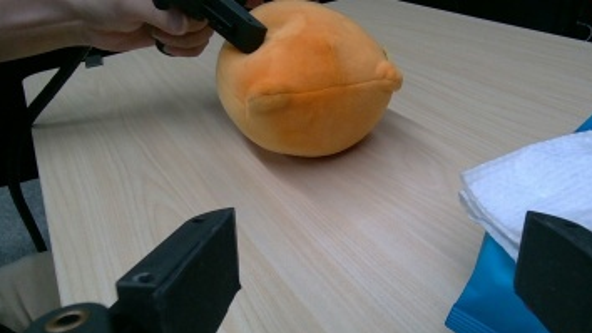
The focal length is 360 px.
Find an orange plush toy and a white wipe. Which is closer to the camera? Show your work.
Orange plush toy: at (310, 86), depth ≈ 23.7 cm
White wipe: at (591, 191), depth ≈ 12.7 cm
Depths: 12.7 < 23.7
Closer to the camera: white wipe
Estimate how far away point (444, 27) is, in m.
0.547
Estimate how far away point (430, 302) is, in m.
0.188
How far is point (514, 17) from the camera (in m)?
1.447
